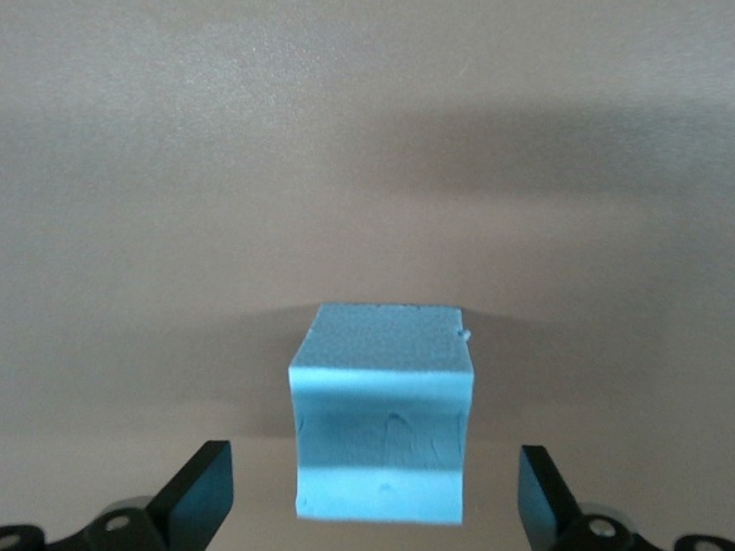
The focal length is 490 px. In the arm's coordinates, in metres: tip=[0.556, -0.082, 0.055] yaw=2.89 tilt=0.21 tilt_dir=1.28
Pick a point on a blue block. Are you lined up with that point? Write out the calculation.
Blue block: at (379, 415)
Going straight down, the gripper lands at: (376, 474)
Offset right in the picture ≈ 0.002 m
Offset up in the picture ≈ 0.026 m
Picture right, in the arm's axes = (cos(yaw), sin(yaw)) = (cos(2.89), sin(2.89)) = (-0.969, 0.249)
Picture up, in the arm's axes = (-sin(yaw), cos(yaw)) = (-0.249, -0.969)
Move = offset right * picture right + offset up * picture up = 0.002 * (-0.969, 0.249) + 0.026 * (-0.249, -0.969) = (-0.008, -0.025) m
Goal = tip + move = (0.556, -0.082) + (-0.008, -0.025) = (0.548, -0.107) m
Length of the move = sqrt((-0.008)^2 + (-0.025)^2) = 0.026 m
Lined up (within 0.02 m)? 0.026 >= 0.02, so no
